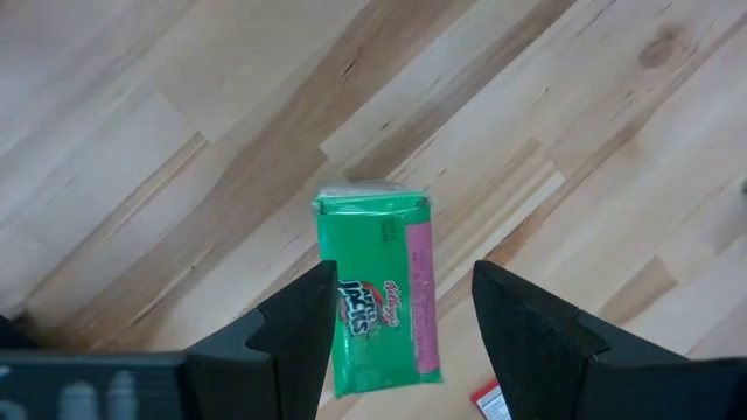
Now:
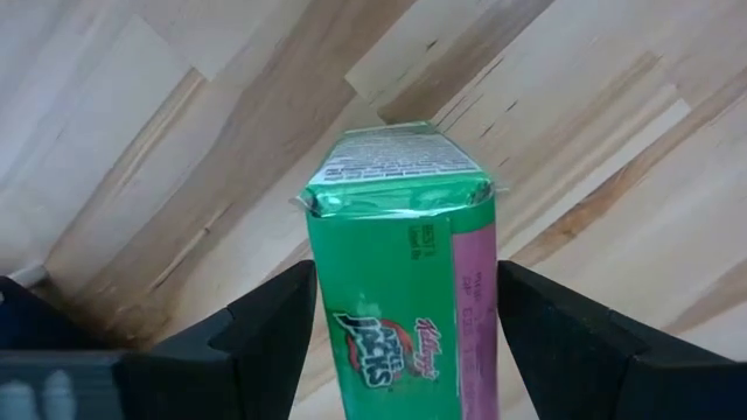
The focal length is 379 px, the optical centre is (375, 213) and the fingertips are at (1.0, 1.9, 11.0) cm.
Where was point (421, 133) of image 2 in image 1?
[379, 185]
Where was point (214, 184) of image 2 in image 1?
[204, 228]
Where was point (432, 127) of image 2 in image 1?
[387, 182]
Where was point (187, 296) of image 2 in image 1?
[165, 332]
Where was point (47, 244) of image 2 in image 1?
[33, 281]
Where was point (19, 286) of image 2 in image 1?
[4, 318]
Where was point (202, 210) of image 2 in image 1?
[190, 250]
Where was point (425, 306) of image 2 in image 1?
[390, 272]
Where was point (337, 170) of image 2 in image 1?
[333, 192]
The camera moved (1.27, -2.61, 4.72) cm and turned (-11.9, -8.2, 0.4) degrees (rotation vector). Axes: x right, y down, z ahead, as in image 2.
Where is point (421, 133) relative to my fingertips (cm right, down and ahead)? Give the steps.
In image 1: (379, 185)
Lens distortion: small
With the camera's turn undone = (379, 185) rotated by (11.9, 8.2, -0.4) degrees = (435, 102)
Disparity in y = 102 - 133 = -31 px
Pixels from centre = 102 - 213 = -111 px
Depth = (focal length * move down - pixels from centre * move ahead) / disparity = (379 * (-2.61) - (-111) * 4.72) / (-31) = (-989.19 - (-523.92)) / (-31) = -465.27 / (-31) = 15.0 cm
Right of the camera = (x - centre x) * depth / focal length = (421 - 375) * 15.0 / 379 = 1.8 cm
Down from the camera = (y - centre y) * depth / focal length = (133 - 213) * 15.0 / 379 = -3.2 cm
Offset = (right, down, depth) - fingertips = (1.8, -3.2, 15.0) - (1.0, 1.9, 11.0) = (0.8, -5.1, 4.0) cm
Between the fingers? no
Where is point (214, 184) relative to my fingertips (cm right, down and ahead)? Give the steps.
In image 1: (204, 228)
Lens distortion: small
With the camera's turn undone = (204, 228) rotated by (11.9, 8.2, -0.4) degrees = (264, 151)
Disparity in x = 264 - 214 = 50 px
Pixels from centre = 264 - 375 = -111 px
Depth = (focal length * move right - pixels from centre * move ahead) / disparity = (379 * 1.27 - (-111) * 4.72) / 50 = (481.33 - (-523.92)) / 50 = 1005.25 / 50 = 20.1 cm
Right of the camera = (x - centre x) * depth / focal length = (214 - 375) * 20.1 / 379 = -8.5 cm
Down from the camera = (y - centre y) * depth / focal length = (184 - 213) * 20.1 / 379 = -1.5 cm
Offset = (right, down, depth) - fingertips = (-8.5, -1.5, 20.1) - (1.0, 1.9, 11.0) = (-9.5, -3.4, 9.1) cm
Between the fingers? no
